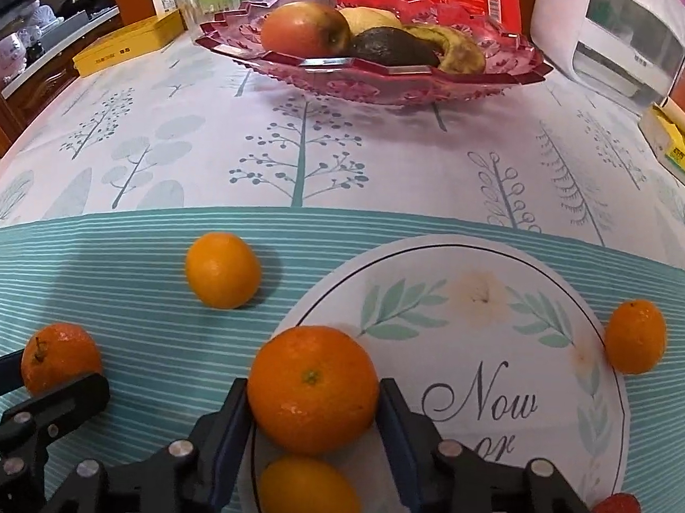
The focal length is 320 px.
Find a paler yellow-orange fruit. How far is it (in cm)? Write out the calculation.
Pixel: (223, 270)
Endpoints: (223, 232), (223, 309)
Size in pixels = 309 - 232 = 77 px
Actual size ≈ 3.2 cm
Distance from the camera = focal length · actual size / size in pixels = 320 · 3.2 / 77 = 13.3 cm
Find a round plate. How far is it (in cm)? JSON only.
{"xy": [499, 277], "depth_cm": 14.8}
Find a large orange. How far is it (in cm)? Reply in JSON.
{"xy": [313, 388], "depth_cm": 9.7}
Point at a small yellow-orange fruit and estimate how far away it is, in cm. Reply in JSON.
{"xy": [309, 502], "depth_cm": 8.8}
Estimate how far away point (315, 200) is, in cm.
17.3
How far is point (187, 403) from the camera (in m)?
0.130
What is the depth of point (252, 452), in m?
0.120
